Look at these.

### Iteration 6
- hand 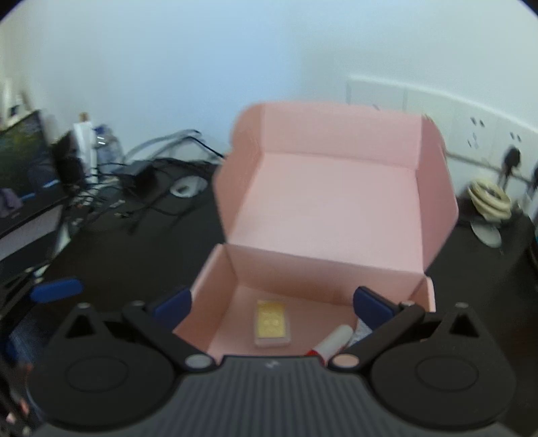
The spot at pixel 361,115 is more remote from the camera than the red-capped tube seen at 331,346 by 3.7 cm.
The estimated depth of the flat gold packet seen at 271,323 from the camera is 20.8 cm.
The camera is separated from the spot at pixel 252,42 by 31.0 cm.
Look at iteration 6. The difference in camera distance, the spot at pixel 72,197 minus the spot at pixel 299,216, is 25.5 cm.
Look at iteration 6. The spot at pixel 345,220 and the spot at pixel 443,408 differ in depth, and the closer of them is the spot at pixel 443,408.

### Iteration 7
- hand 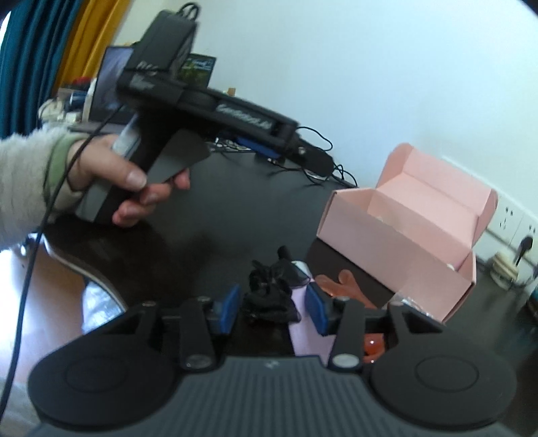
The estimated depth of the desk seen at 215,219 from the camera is 24.9 cm.

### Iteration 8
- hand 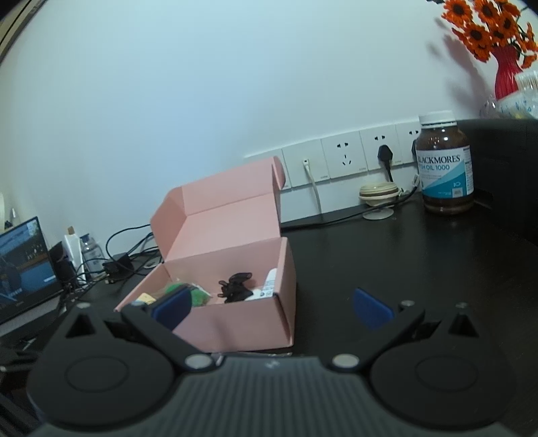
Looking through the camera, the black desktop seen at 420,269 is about 23.7 cm away.

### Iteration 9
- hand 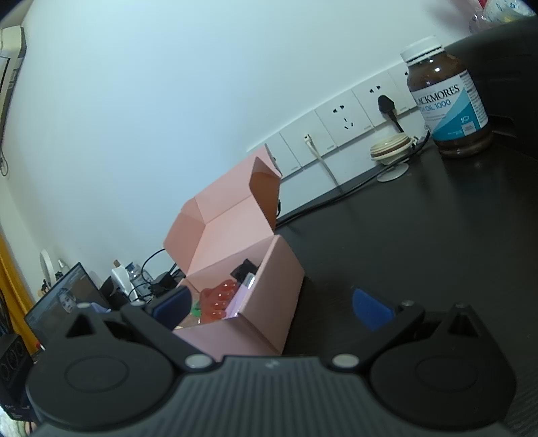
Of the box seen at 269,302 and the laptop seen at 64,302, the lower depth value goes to the box.

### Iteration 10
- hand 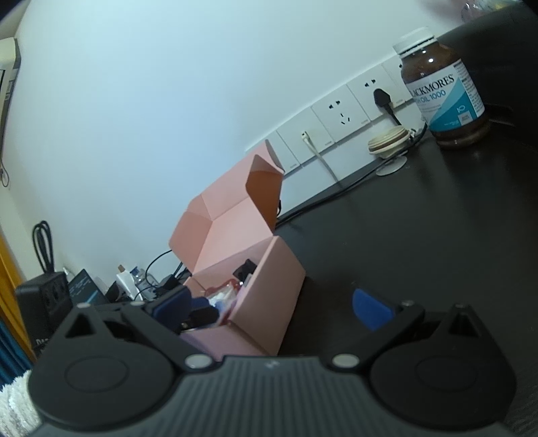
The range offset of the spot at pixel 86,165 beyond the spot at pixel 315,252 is 34.7 cm.
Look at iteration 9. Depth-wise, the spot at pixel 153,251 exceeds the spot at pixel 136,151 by 13.8 cm.
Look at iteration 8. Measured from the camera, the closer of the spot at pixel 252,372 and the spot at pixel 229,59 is the spot at pixel 252,372.
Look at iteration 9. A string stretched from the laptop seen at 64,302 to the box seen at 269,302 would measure 80.8 cm.
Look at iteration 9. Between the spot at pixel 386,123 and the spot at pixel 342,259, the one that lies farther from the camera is the spot at pixel 386,123.
